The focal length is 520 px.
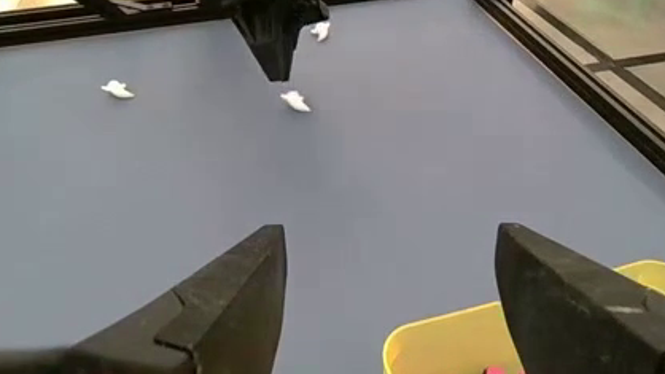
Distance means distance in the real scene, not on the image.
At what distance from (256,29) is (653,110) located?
191.6 centimetres

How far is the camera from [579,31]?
2350 mm

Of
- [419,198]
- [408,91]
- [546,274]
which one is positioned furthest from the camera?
[408,91]

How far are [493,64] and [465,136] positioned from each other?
0.481ft

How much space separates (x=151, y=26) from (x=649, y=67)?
83.28 inches

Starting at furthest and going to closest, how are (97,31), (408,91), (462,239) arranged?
(97,31), (408,91), (462,239)

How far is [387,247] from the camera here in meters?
0.403

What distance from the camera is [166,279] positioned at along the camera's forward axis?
15.35 inches

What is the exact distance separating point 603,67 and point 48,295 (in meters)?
2.257

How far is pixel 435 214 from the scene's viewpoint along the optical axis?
0.428 m

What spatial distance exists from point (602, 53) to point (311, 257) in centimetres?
224.5

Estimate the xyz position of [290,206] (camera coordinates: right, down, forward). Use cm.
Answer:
(-3.5, 1.6, 44.0)

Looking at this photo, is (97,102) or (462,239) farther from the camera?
(97,102)

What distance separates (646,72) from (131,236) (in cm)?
225.9

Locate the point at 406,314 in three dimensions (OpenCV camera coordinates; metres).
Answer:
(0.051, 0.087, 0.360)

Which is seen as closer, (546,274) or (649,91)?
(546,274)

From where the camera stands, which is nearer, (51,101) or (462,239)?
(462,239)

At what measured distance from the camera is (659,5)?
8.266 ft

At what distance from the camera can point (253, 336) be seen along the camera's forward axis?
7.9 cm

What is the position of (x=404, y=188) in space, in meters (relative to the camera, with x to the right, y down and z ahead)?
(0.063, 0.001, 0.450)

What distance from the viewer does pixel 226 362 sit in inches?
2.63

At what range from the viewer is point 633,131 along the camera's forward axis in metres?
0.479

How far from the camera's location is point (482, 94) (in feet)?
1.807
